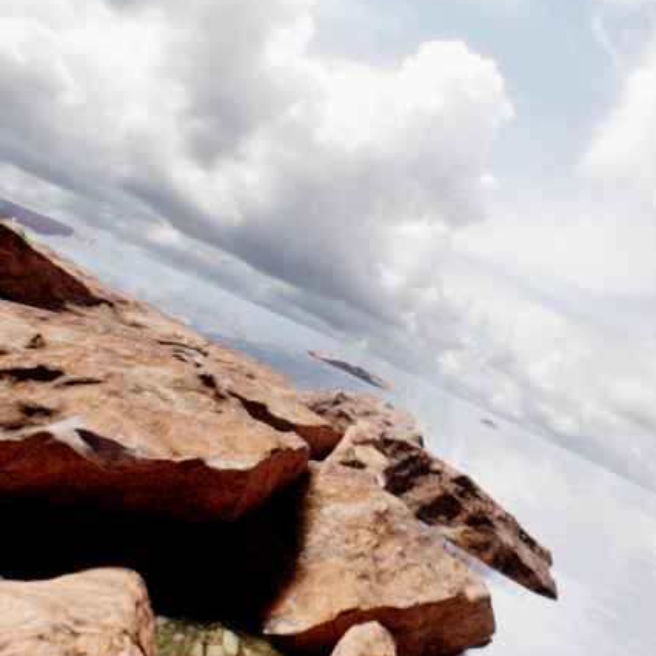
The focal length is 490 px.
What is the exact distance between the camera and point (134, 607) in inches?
1102

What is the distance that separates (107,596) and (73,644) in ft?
15.9

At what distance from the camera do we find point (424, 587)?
4447cm

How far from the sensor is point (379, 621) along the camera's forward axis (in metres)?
39.4

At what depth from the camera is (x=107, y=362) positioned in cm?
4802

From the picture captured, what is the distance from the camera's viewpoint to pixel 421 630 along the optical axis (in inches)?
1649

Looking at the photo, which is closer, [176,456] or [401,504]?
[176,456]

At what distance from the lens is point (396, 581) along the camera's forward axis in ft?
149

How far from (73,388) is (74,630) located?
22637mm

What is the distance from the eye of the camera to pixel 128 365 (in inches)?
2315

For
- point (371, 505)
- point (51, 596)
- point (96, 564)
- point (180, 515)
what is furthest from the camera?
point (371, 505)

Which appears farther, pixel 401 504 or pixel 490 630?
pixel 401 504

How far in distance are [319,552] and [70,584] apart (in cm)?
2479

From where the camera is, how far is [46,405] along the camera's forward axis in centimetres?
3472

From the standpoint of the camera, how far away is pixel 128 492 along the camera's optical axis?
123 ft

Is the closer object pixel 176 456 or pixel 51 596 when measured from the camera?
pixel 51 596

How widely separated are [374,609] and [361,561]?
7.39 m

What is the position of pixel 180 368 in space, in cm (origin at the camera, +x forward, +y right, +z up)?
(6531, -1850, -538)

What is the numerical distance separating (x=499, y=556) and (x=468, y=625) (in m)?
34.3

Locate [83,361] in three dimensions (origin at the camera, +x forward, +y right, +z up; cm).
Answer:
(4586, -2135, -303)

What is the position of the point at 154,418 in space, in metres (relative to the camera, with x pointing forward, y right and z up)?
(44.50, -14.81, -7.94)

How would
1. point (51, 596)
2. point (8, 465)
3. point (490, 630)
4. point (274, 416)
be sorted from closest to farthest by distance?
point (51, 596), point (8, 465), point (490, 630), point (274, 416)

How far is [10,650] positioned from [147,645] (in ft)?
28.0
